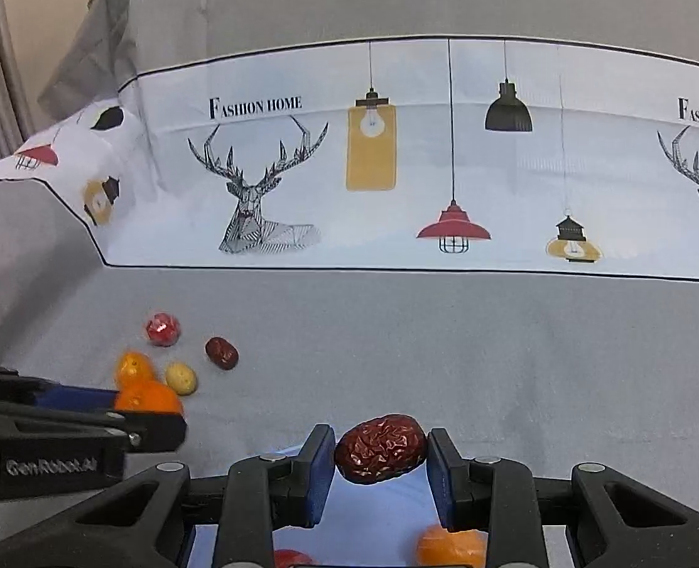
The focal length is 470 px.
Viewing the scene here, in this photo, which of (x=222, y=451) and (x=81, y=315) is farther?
(x=81, y=315)

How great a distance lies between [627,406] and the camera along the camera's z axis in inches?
12.14

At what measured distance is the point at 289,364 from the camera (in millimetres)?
393

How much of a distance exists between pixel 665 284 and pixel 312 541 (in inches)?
16.74

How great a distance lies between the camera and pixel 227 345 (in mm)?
397

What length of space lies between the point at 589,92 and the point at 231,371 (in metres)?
0.511

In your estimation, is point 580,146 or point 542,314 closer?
point 542,314

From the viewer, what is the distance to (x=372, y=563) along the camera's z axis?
24.1 centimetres

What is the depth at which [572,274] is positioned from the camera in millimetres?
446

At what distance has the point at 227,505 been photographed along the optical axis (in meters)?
0.075

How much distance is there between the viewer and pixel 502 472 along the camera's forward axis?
0.292ft

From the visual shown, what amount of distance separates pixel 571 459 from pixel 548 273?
0.737 ft

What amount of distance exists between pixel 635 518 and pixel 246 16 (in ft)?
2.127

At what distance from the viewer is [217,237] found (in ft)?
1.863

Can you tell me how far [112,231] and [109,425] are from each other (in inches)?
18.65

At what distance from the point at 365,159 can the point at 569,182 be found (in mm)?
248

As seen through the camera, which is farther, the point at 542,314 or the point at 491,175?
the point at 491,175

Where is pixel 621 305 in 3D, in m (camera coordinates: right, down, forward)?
(0.262, 0.016, 0.401)

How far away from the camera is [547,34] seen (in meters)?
0.483

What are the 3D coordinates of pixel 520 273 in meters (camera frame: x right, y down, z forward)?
(0.174, -0.013, 0.458)

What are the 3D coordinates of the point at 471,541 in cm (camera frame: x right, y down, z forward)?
(6.4, 13.7, 21.7)

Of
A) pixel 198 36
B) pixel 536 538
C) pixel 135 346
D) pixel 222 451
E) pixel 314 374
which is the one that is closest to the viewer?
pixel 536 538

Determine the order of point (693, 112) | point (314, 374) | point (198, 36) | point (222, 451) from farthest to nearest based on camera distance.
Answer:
point (198, 36) > point (693, 112) > point (314, 374) > point (222, 451)
